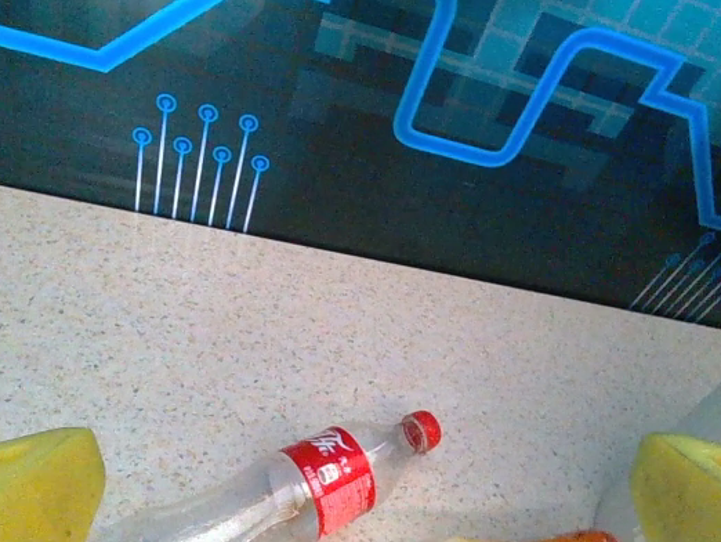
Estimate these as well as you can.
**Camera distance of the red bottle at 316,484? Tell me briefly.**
From where the picture was taken, the red bottle at 316,484 is about 0.331 m away.

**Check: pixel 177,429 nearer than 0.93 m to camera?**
Yes.

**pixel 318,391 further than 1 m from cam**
No.

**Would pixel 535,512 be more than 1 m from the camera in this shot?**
No.

